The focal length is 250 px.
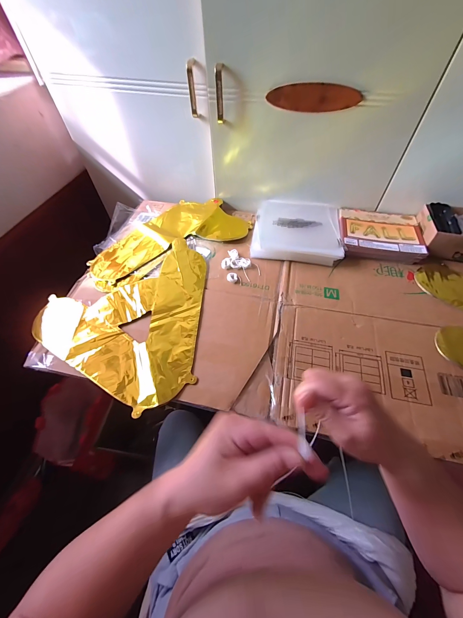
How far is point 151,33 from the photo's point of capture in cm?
105.1

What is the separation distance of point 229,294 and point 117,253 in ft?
1.075

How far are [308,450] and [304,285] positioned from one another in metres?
0.429

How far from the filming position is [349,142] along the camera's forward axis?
601mm

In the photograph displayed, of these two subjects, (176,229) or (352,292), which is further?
(176,229)

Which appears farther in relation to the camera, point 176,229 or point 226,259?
point 176,229

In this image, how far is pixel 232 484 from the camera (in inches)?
7.81

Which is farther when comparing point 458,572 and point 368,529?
point 368,529

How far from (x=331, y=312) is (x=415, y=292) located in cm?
21.6

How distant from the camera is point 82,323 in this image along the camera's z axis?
1.730 ft

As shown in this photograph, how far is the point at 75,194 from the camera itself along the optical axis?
1.053m

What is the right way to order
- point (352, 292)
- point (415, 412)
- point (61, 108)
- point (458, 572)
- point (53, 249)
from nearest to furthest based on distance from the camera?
1. point (458, 572)
2. point (415, 412)
3. point (352, 292)
4. point (61, 108)
5. point (53, 249)

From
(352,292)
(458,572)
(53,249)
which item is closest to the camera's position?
(458,572)

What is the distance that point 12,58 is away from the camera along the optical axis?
0.795m

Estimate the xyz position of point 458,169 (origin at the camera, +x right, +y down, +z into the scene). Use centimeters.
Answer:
(54.5, -33.5, 60.0)

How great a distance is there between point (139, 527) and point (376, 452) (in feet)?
0.739

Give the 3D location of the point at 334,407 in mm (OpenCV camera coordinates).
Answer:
(99, 95, 240)

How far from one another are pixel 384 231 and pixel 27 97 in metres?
1.145

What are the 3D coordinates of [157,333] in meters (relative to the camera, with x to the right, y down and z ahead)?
(-0.150, 0.051, 0.506)

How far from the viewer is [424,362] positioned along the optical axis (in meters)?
0.474

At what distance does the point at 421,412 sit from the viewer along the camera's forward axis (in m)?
0.426

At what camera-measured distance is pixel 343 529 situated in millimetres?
464

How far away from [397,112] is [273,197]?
0.320m
